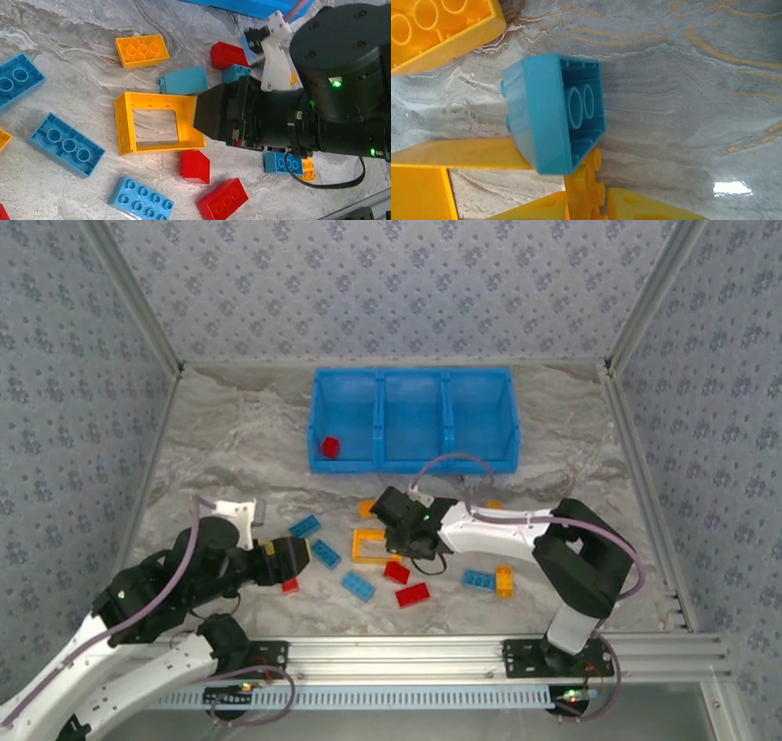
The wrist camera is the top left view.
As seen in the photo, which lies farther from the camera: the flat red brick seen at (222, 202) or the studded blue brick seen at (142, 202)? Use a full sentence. Between the flat red brick seen at (222, 202) and the studded blue brick seen at (142, 202), the one lying at greater depth is the flat red brick.
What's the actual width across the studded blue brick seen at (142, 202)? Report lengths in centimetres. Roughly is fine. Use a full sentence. The estimated width of the studded blue brick seen at (142, 202) is 3 cm.
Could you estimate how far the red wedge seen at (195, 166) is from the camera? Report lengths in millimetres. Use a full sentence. The camera sees the red wedge seen at (195, 166) at a depth of 340 mm.
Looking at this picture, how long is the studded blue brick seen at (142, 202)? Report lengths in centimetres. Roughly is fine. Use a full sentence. The actual length of the studded blue brick seen at (142, 202) is close to 7 cm.
